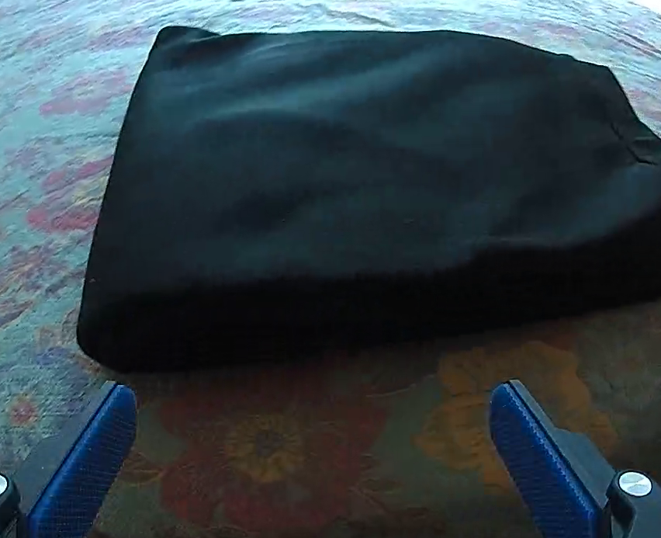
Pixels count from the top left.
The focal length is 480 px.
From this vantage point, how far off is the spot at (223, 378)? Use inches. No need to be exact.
About 7 inches.
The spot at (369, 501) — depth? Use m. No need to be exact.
About 0.14 metres.
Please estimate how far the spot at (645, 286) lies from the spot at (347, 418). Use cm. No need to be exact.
About 16 centimetres.
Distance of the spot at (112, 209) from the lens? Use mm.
About 164 millimetres.
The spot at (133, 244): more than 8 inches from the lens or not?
No.
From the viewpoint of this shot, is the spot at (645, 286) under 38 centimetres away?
Yes.
